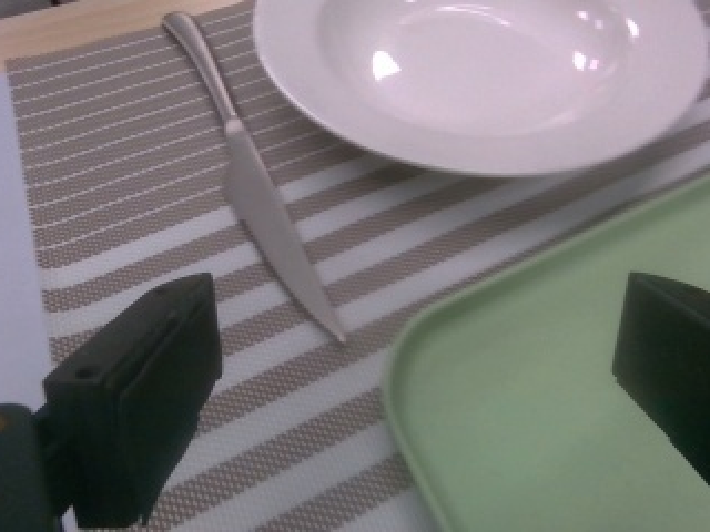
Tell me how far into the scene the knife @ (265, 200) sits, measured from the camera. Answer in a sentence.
In this image, the depth of the knife @ (265, 200) is roughly 0.211 metres.

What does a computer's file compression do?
It encodes a file's data so that it takes up less storage space.

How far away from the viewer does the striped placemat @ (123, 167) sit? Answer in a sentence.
The estimated depth of the striped placemat @ (123, 167) from the camera is 0.225 metres.

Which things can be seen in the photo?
There is a knife, a white deep plate, a green tray, a striped placemat and the black gripper fingers.

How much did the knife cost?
Can't tell from the photo.

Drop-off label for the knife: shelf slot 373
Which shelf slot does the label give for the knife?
The label gives shelf slot 373.

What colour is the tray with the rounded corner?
The tray is light green.

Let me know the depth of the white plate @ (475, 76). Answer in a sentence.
Along the camera's viewing axis, the white plate @ (475, 76) is 0.245 metres out.

